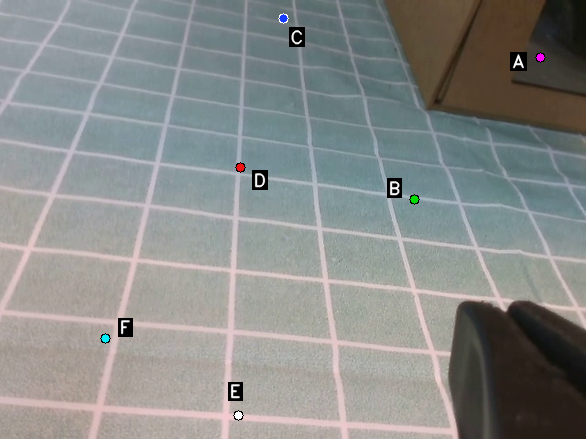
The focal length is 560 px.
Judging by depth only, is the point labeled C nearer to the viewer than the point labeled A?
no
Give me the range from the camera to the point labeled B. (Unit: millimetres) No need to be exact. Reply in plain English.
It's roughly 350 mm from the lens.
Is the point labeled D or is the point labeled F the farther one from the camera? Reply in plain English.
That would be the point labeled D.
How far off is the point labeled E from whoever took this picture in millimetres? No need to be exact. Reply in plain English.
Around 220 mm.
